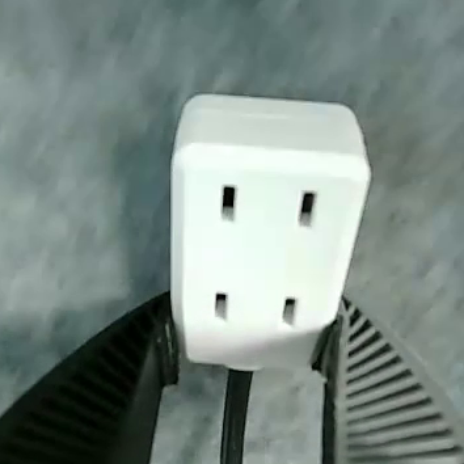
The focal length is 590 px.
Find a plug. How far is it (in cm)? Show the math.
Pixel: (270, 174)
Opposite edges: (172, 227), (354, 241)
Size in the image = sqrt((354 - 172)^2 + (241 - 227)^2) = 183 px
Real size: about 3.1 cm
Depth = focal length * real size / size in the image = 590 * 3.1 / 183 = 10.0 cm
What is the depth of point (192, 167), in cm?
9.0
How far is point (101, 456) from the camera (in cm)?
8.7
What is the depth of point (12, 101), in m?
0.095
